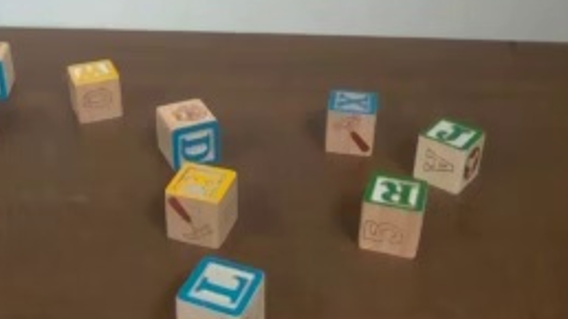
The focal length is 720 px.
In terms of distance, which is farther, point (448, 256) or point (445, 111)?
point (445, 111)

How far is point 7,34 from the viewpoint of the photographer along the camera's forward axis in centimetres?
62.6

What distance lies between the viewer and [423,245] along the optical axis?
1.290ft

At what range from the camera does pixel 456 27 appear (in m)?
0.65

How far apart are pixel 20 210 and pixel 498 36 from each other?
44.5cm

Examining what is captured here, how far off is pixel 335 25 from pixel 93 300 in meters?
0.38

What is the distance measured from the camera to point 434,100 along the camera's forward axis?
54.3cm

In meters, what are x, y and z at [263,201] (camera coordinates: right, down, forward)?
(-0.013, 0.024, 0.422)

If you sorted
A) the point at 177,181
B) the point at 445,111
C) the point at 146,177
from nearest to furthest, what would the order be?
the point at 177,181, the point at 146,177, the point at 445,111

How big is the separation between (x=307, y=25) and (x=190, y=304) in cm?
38.9

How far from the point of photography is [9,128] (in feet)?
1.60

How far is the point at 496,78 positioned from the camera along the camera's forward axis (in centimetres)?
57.8

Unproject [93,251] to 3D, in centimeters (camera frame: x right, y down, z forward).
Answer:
(-10.1, 4.8, 37.8)

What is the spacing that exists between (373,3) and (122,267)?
364 millimetres

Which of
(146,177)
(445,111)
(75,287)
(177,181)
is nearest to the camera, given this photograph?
(75,287)

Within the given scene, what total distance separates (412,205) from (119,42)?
0.34 m

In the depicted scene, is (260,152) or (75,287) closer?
(75,287)

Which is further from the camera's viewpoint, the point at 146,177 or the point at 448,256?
the point at 146,177

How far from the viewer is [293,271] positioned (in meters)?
0.37

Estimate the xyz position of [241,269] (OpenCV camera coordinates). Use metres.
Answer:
(-0.020, 0.049, 0.324)

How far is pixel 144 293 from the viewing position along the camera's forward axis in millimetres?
353

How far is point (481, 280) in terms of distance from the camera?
0.37 meters

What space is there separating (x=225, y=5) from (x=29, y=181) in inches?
10.59
